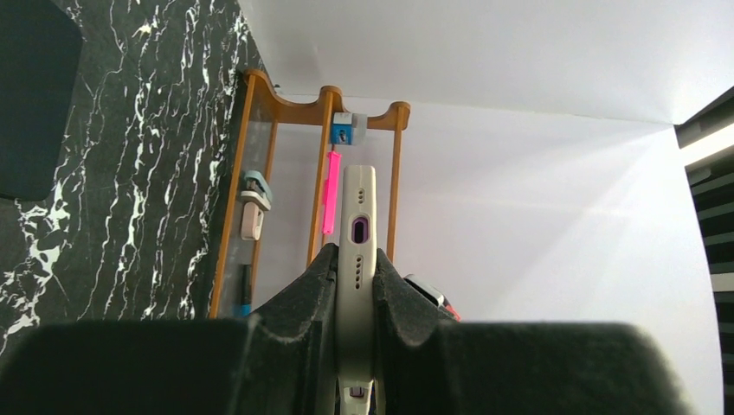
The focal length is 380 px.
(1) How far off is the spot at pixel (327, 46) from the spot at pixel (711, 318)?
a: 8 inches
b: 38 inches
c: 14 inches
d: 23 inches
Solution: b
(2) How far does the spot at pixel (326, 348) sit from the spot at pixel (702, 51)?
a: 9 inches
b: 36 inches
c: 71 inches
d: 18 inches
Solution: b
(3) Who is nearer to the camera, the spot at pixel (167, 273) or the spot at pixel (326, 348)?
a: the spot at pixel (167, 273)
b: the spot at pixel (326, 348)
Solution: b
